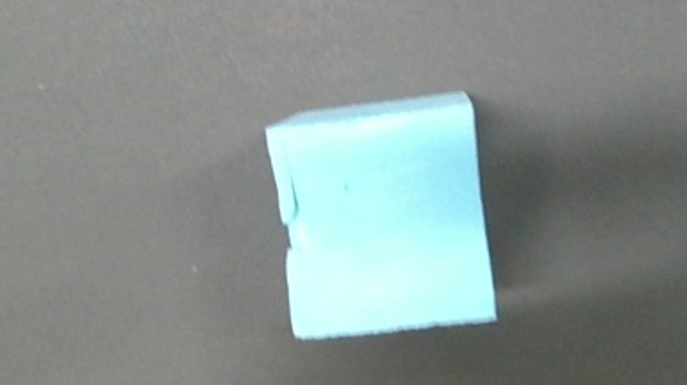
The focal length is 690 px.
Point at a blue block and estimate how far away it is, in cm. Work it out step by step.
Pixel: (380, 188)
Edges: (287, 228), (481, 206)
Size in the image = sqrt((481 - 287)^2 + (228 - 206)^2) = 195 px
Physical size: about 5.3 cm
Depth = focal length * physical size / size in the image = 690 * 5.3 / 195 = 18.8 cm
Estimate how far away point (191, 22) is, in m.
0.24
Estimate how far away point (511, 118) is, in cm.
24.0
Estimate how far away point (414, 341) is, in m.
0.26
